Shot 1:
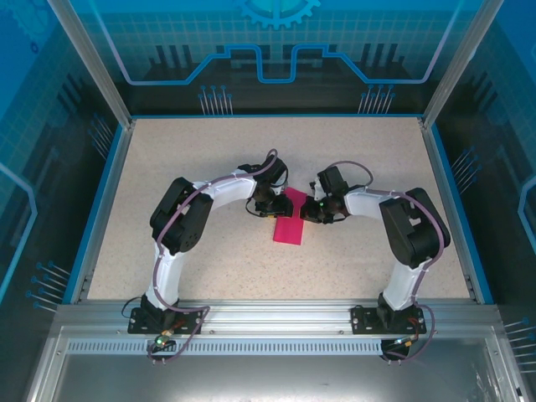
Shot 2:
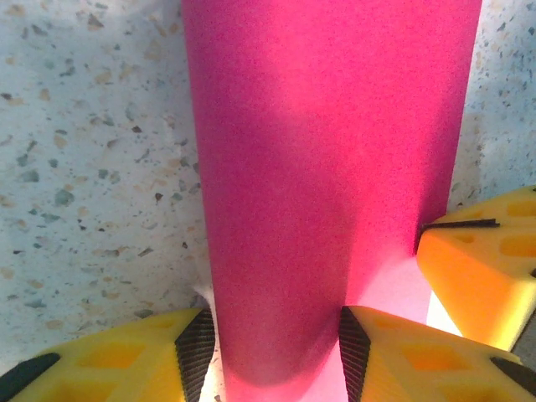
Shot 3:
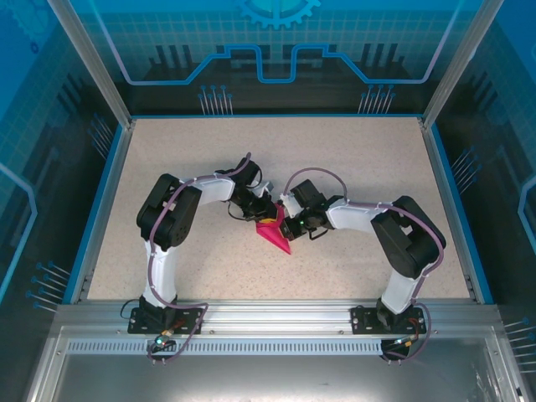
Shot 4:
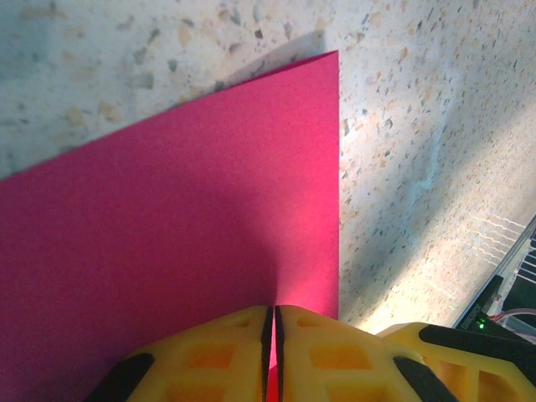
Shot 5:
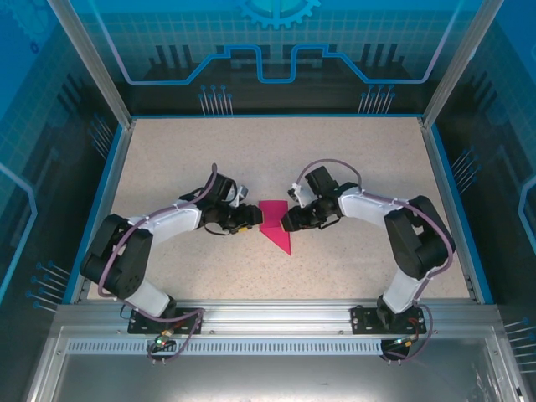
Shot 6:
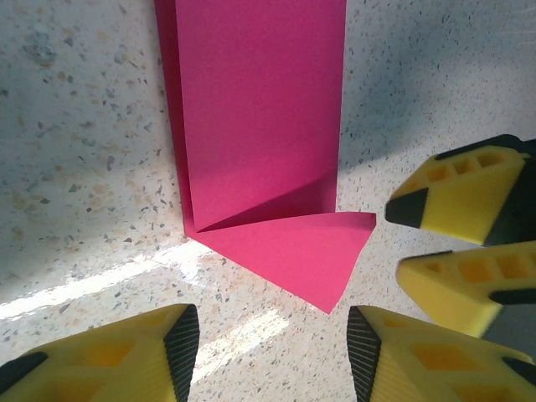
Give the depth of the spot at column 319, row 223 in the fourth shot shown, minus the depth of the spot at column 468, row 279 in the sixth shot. -1.7 in
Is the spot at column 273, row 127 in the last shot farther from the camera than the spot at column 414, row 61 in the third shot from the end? yes
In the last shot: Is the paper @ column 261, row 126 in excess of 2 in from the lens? yes
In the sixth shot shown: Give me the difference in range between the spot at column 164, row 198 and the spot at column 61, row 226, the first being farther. roughly 0.8 in
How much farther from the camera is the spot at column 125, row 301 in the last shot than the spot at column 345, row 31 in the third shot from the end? 2.1 in
